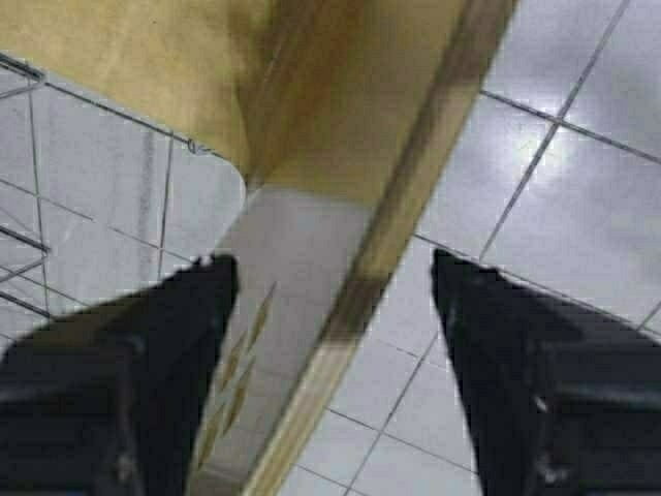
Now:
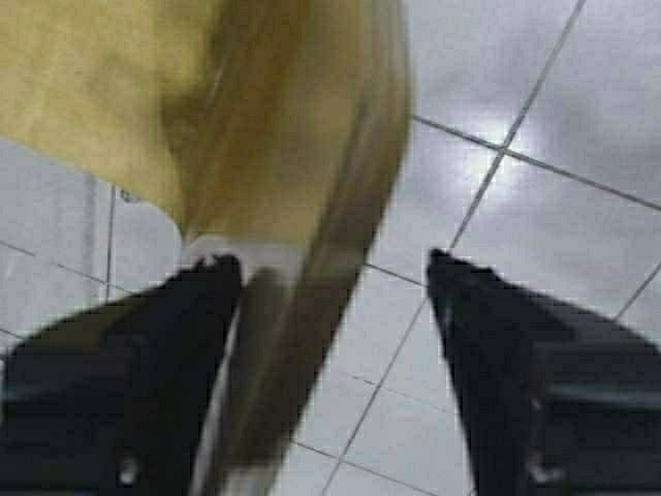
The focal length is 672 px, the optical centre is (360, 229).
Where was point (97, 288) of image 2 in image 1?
[151, 254]
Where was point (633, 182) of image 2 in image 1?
out of view
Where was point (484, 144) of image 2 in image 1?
[539, 114]
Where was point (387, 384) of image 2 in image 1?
[430, 358]
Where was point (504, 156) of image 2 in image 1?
[559, 127]
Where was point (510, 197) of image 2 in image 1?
[562, 171]
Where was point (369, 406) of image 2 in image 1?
[412, 380]
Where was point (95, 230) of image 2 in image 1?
[151, 196]
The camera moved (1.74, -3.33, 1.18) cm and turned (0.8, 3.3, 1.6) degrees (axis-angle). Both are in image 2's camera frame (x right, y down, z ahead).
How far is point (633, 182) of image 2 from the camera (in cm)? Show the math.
Match in image 1: out of view, so can't triangulate
Estimated depth ~ 94.1 cm
